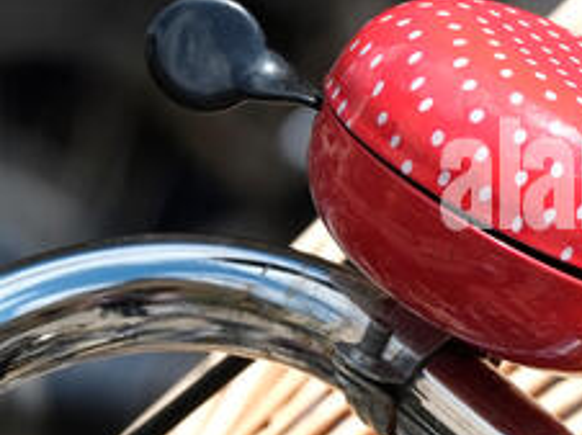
The black bell lever at (220, 57) appears at a camera distance of 0.482 m.
The distance from the camera to the red bicycle bell at (493, 171) is 0.451 m.
A straight line from the black bell lever at (220, 57) to the point at (526, 99) would be 0.059 m long.
The segment joining the red bicycle bell at (493, 171) and the point at (377, 397) has a length of 0.051 m.
The depth at the point at (567, 325) is 0.465 m.
The range from the camera to the point at (526, 99) is 0.455 m.
